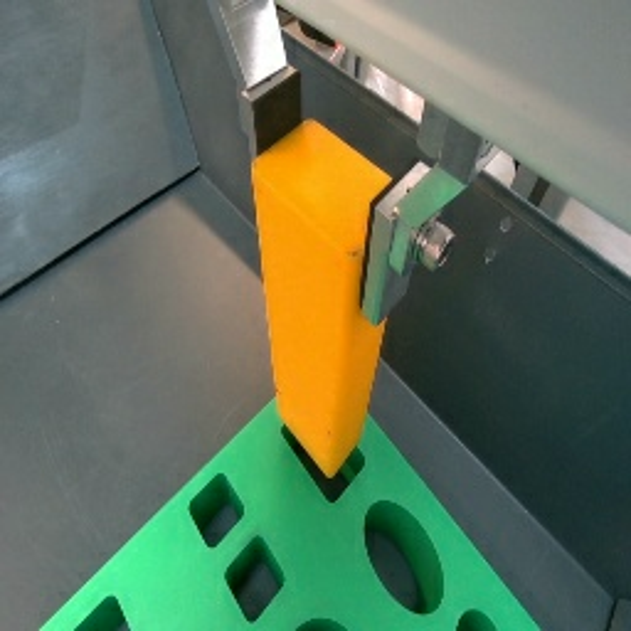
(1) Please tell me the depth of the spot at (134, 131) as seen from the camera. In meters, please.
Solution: 0.423m
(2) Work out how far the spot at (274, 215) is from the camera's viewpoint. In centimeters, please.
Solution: 14.2cm
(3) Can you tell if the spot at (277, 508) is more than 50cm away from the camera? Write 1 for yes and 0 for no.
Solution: 0
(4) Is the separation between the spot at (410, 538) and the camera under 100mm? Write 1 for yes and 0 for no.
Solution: 0
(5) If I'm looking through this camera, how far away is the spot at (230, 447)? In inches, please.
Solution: 10.2in
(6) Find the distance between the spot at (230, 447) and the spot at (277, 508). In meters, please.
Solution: 0.045m
